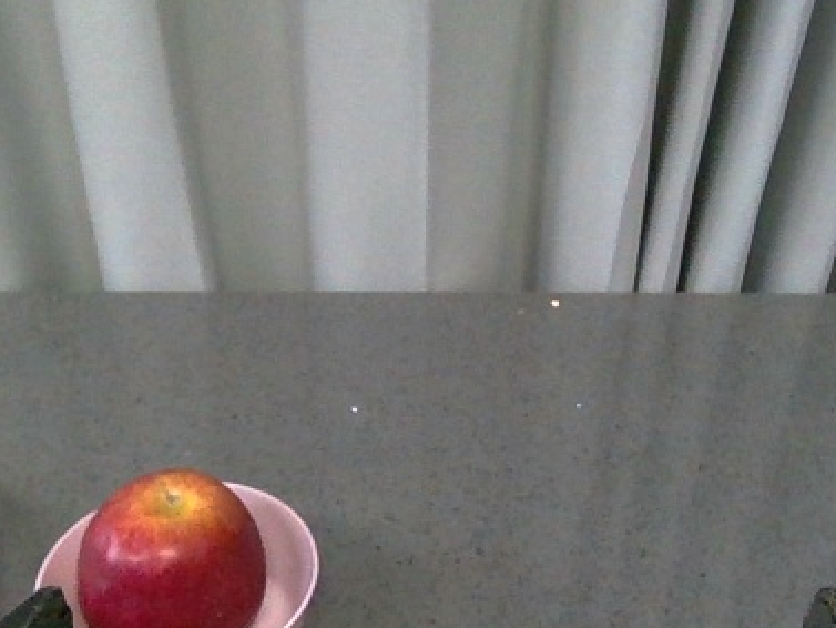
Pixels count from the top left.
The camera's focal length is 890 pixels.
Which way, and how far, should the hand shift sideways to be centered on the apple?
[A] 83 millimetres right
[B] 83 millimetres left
B
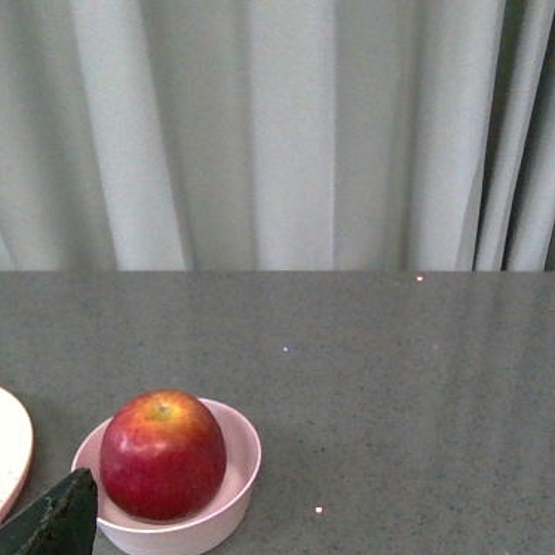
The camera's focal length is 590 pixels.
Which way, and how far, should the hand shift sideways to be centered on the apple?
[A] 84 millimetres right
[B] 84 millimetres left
B
